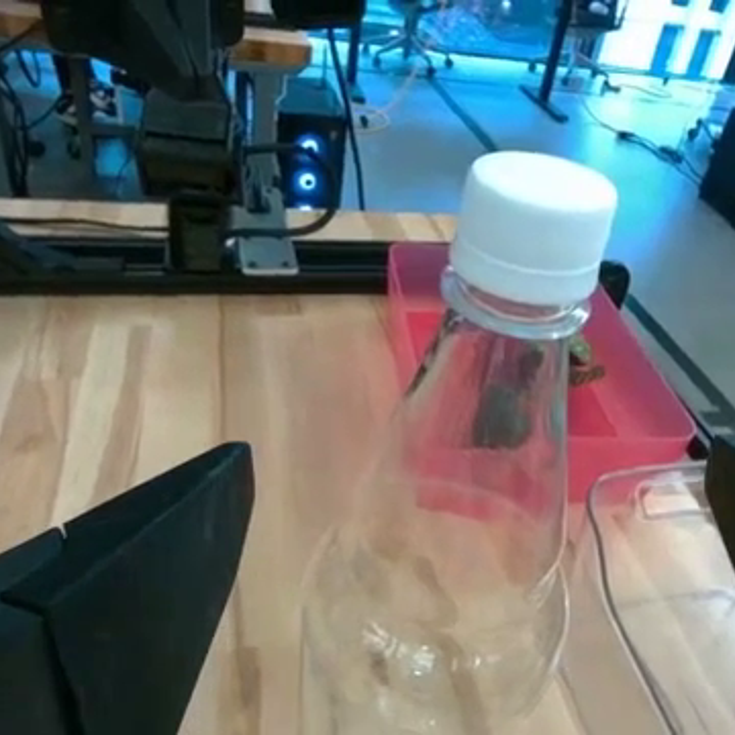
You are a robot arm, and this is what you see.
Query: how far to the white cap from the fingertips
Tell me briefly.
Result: The distance from the fingertips to the white cap is 4.8 cm.
